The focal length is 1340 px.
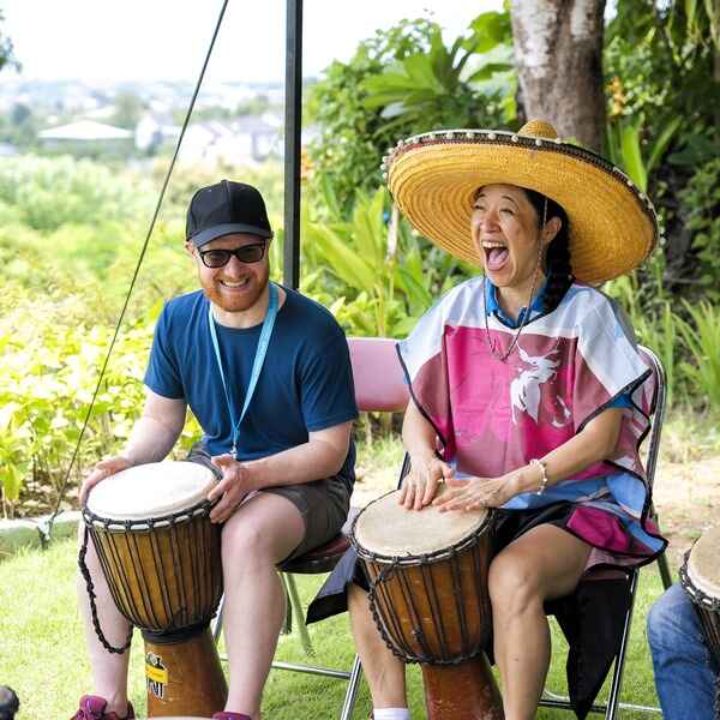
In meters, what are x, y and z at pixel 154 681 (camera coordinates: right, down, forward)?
(-0.52, 0.81, 3.35)

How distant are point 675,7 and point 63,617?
4938 mm

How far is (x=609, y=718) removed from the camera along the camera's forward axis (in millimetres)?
3090

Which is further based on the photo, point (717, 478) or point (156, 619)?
point (717, 478)

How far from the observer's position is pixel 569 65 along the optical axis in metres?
6.29

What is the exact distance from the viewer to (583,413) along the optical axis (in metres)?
3.21

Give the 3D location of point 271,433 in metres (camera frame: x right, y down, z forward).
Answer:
(-0.24, 0.20, 3.57)

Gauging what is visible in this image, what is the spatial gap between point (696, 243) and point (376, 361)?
405 cm

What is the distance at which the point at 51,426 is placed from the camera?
5.43 meters

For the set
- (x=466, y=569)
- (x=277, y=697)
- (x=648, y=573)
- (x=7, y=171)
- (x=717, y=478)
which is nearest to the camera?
(x=466, y=569)

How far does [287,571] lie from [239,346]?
1.98 feet

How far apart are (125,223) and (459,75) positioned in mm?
2143

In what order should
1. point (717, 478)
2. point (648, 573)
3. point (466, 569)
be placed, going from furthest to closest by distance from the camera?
point (717, 478) → point (648, 573) → point (466, 569)

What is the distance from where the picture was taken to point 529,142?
3121mm

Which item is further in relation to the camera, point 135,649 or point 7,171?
point 7,171

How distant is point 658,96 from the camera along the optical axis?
7875mm

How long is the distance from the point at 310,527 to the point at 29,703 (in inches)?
44.2

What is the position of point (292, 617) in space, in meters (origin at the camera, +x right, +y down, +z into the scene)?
(-0.23, 0.87, 4.51)

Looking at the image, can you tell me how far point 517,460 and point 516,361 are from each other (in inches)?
9.5

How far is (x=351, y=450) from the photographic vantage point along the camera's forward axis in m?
3.76

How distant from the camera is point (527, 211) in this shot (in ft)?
10.9

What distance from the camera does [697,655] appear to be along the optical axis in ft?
9.21

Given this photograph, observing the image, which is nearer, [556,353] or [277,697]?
[556,353]
